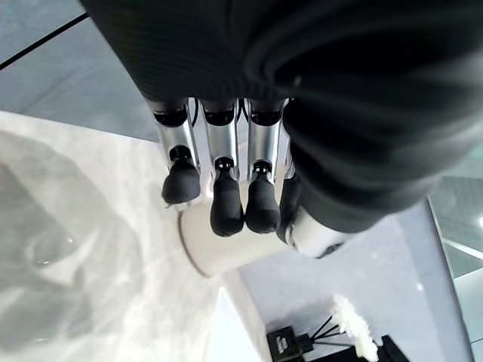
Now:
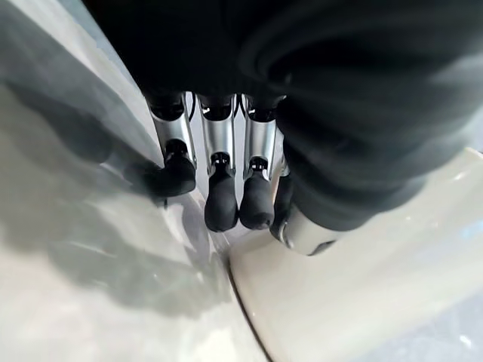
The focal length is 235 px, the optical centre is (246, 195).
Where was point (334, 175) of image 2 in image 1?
on the gripper
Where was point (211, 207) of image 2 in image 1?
moved
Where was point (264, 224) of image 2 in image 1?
moved
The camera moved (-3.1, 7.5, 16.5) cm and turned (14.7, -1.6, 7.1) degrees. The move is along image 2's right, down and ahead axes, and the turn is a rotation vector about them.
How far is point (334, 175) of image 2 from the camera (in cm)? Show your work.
Match in image 1: it moves with the camera, so can't triangulate
Depth by eye ≈ 7.7 cm
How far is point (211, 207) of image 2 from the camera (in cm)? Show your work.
Match in image 1: it moved, so can't triangulate
Depth by eye ≈ 13.1 cm
